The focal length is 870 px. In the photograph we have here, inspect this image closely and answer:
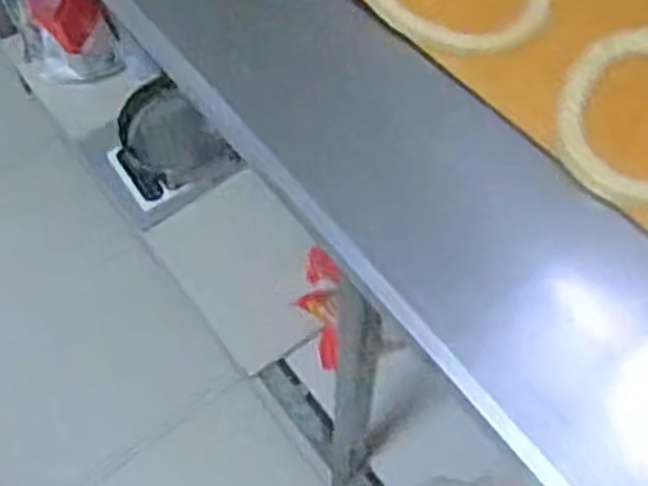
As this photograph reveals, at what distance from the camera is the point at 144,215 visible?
146.2cm

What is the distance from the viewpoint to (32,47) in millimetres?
1615

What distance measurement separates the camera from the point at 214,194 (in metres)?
1.45

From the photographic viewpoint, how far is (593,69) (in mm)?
669

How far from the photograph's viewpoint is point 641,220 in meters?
0.64

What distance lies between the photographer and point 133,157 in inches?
56.74

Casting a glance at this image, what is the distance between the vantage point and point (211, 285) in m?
1.49
